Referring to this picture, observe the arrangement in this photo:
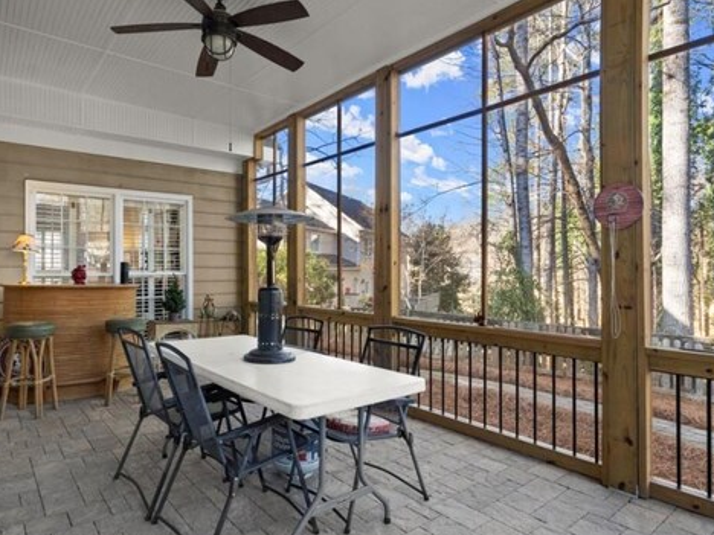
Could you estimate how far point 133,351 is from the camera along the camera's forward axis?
2686 mm

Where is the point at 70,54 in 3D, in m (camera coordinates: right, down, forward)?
(-2.62, -1.96, 4.16)

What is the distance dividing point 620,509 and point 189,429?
236cm

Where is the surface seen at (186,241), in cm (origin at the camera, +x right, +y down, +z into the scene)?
(-234, -36, 640)

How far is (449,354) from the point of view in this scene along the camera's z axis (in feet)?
14.0

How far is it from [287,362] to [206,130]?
4.33m

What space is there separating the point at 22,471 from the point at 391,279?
10.1ft

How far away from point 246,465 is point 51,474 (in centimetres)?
171

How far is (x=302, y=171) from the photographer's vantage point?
5.71 metres

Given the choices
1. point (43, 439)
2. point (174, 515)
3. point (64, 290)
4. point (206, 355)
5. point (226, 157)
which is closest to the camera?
point (174, 515)

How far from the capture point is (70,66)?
4.41 meters

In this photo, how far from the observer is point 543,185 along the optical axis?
441 cm

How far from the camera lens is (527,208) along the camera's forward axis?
4459 mm

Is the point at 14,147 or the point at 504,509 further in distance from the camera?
the point at 14,147

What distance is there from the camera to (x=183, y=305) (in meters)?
6.24

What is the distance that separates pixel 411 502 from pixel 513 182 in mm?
2949

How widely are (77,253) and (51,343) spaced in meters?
1.61

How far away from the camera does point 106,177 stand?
567cm

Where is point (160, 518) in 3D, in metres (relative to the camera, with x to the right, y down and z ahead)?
(-1.02, 1.30, 2.48)

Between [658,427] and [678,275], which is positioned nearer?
[678,275]

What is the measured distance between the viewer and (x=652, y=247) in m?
3.01

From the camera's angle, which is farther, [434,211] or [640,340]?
[434,211]

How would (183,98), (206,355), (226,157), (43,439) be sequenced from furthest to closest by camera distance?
1. (226,157)
2. (183,98)
3. (43,439)
4. (206,355)
